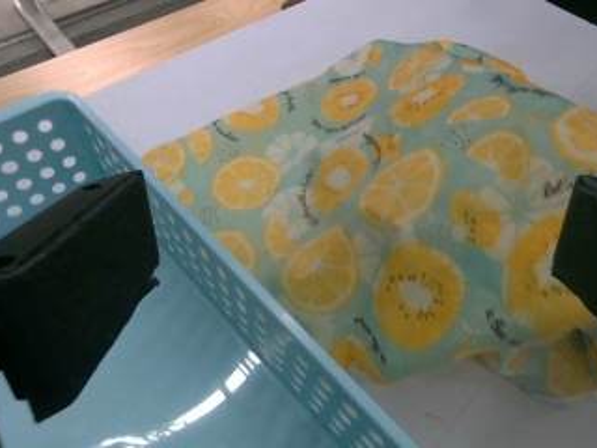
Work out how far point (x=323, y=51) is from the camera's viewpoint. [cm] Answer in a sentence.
The camera is separated from point (x=323, y=51) by 42 centimetres.
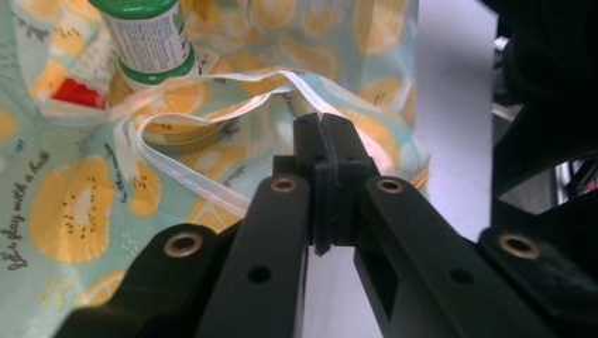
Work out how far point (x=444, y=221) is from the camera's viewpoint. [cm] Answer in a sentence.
The camera is separated from point (x=444, y=221) by 7 centimetres.
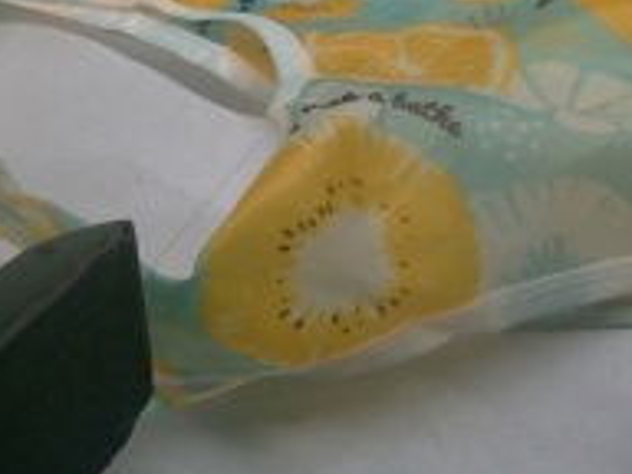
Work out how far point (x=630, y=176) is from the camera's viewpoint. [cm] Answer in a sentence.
The camera is separated from point (x=630, y=176) by 13 centimetres.
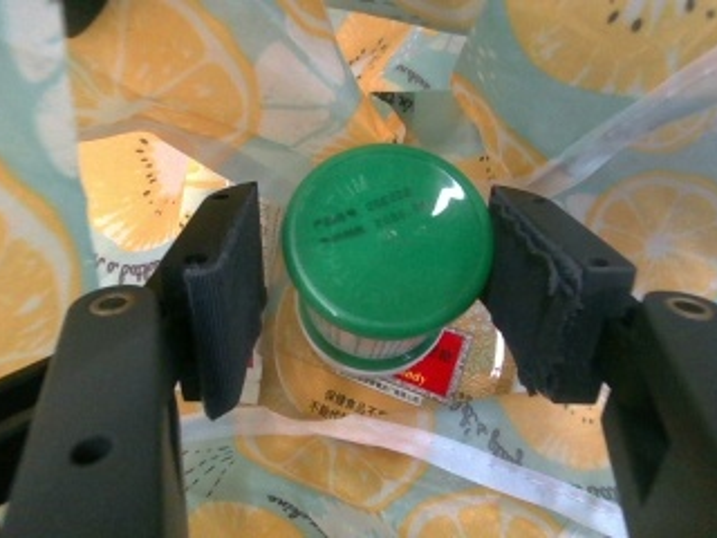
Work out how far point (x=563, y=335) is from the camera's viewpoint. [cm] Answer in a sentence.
The camera is separated from point (x=563, y=335) by 8 centimetres.
